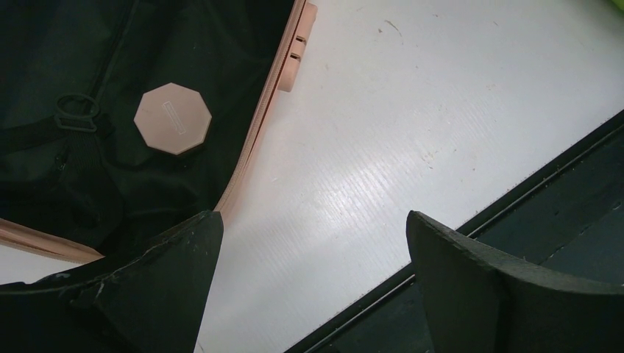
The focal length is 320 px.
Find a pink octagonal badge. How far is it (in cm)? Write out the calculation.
Position in the image: (172, 118)
Edges: (138, 107), (207, 130)
Apparent size = sqrt((207 - 138)**2 + (130 - 107)**2) = 73 px
Actual size ~ 6.4 cm
Distance from the camera = focal length * actual size / apparent size = 320 * 6.4 / 73 = 28.1 cm
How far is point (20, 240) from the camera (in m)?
0.213
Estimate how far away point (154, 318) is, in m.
0.088
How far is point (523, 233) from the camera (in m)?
0.354
